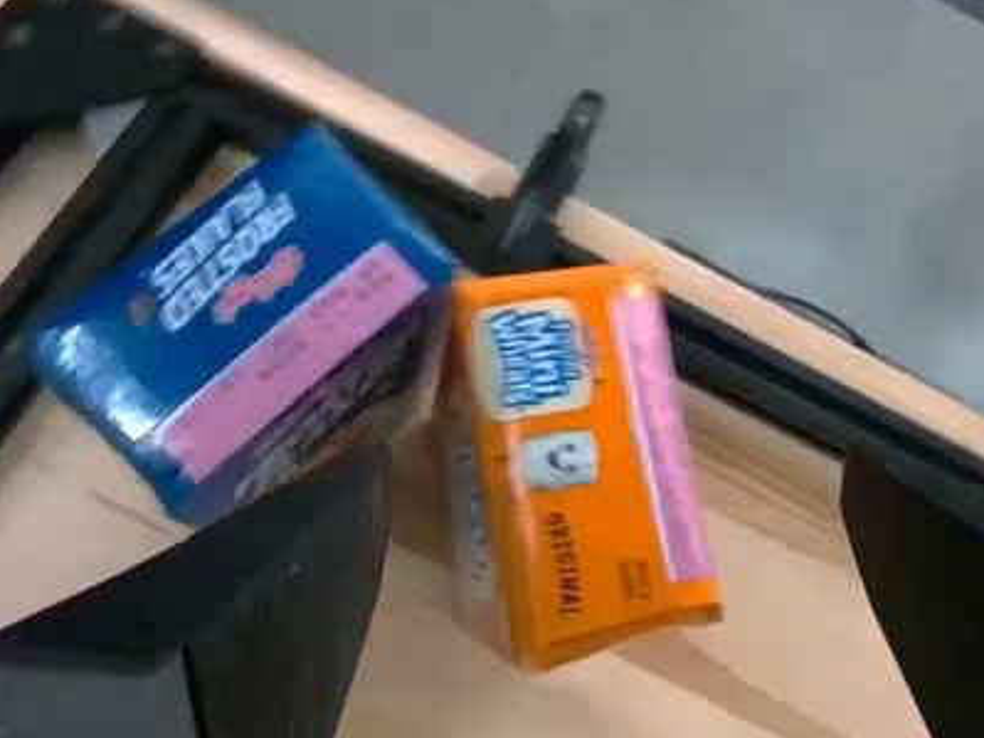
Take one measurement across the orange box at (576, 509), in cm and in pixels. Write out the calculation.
Real size ≈ 7.0 cm
Endpoints: (547, 272), (594, 650)
Size in the image = √((594 − 547)² + (650 − 272)²) = 381 px
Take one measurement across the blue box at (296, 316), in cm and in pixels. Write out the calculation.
Real size ≈ 6.7 cm
Endpoints: (119, 450), (419, 225)
Size in the image = √((419 − 119)² + (450 − 225)²) = 375 px
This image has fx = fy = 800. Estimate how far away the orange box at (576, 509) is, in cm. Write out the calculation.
Depth = focal length × real size ÷ size in the image = 800 × 7.0 ÷ 381 = 14.7 cm
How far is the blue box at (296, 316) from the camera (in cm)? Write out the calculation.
Depth = focal length × real size ÷ size in the image = 800 × 6.7 ÷ 375 = 14.3 cm
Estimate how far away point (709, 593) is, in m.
0.146
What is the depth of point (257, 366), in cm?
14.3
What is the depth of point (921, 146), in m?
1.467
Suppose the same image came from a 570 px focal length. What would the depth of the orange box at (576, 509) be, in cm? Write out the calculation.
Depth = focal length × real size ÷ size in the image = 570 × 7.0 ÷ 381 = 10.5 cm
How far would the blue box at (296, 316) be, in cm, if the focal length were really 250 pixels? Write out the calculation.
Depth = focal length × real size ÷ size in the image = 250 × 6.7 ÷ 375 = 4.5 cm
